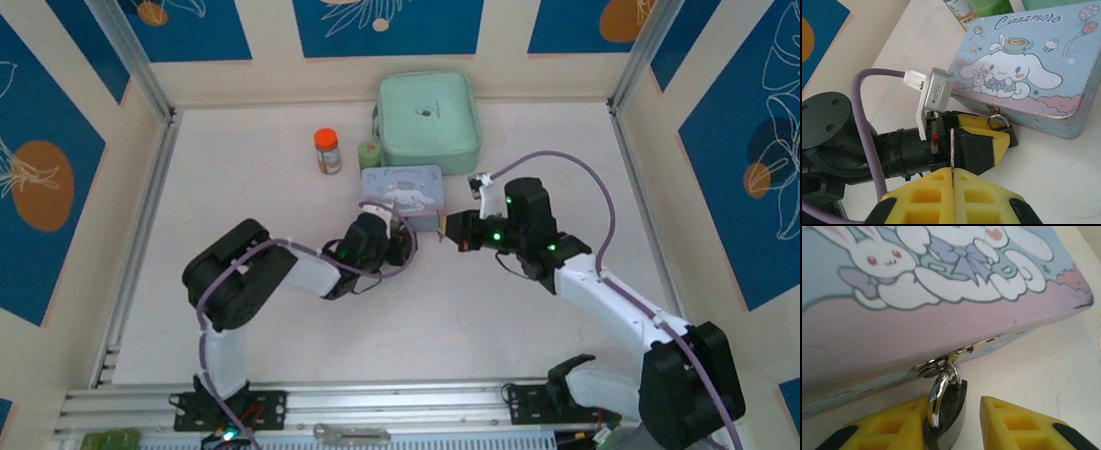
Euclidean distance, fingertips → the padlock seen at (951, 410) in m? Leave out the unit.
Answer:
0.018
